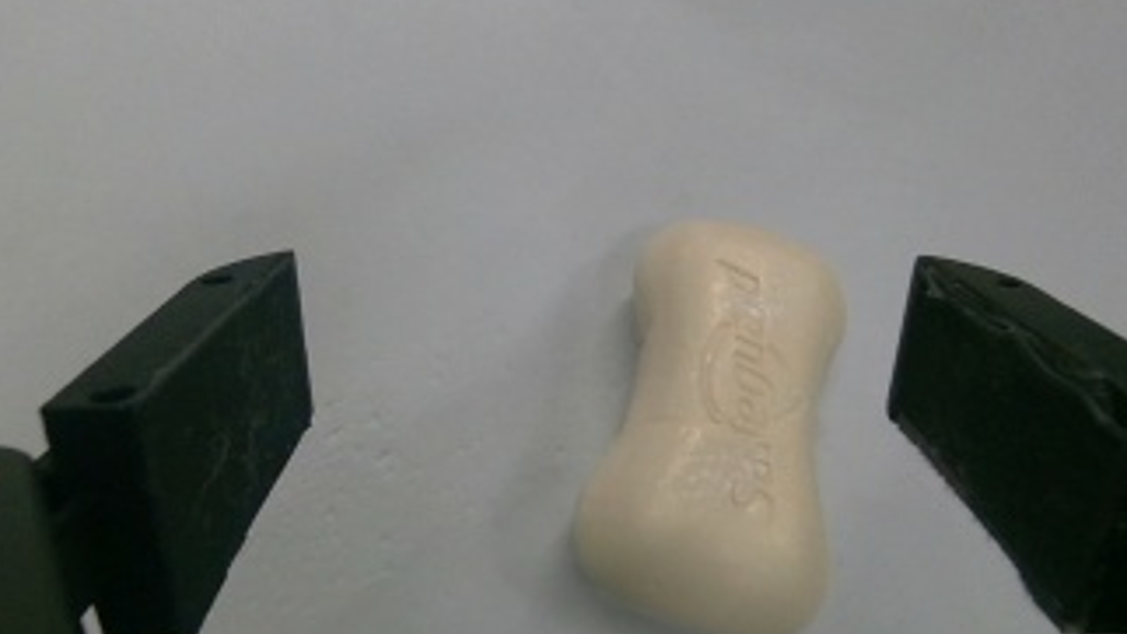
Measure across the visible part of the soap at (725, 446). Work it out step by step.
Actual size ≈ 8.7 cm
Edges: (680, 628), (777, 241)
Apparent size = sqrt((777 - 680)^2 + (628 - 241)^2) = 399 px
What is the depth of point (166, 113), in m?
0.21
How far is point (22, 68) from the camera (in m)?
0.21
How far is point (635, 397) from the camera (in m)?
0.16
